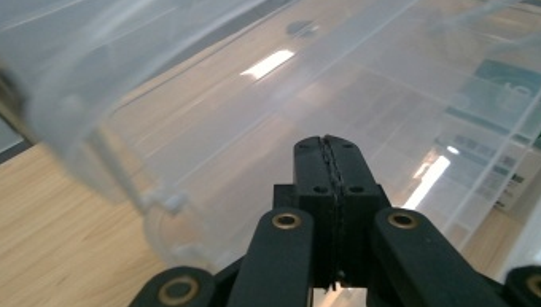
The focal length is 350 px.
Input: Can you see whether point (94, 303) or point (368, 228) is farther from the camera?
Output: Point (94, 303).
Input: Can you see whether point (299, 196) or point (293, 264) is farther from the camera?
Output: Point (299, 196).
Input: Can you see whether point (319, 215) or point (419, 277) is farther from the camera?
Output: Point (319, 215).
Input: What distance is point (495, 180) from the camera at? Roughly is fine.
Output: 27 cm.
Input: distance point (293, 264) and point (319, 215)
Roughly is fine.
Output: 2 cm.
Input: How far do you reckon point (299, 196) is from point (94, 303)? Roughly is fine.
Output: 29 cm.
Input: How far is point (495, 180) to point (368, 228)? Roughly is fine.
Output: 25 cm.
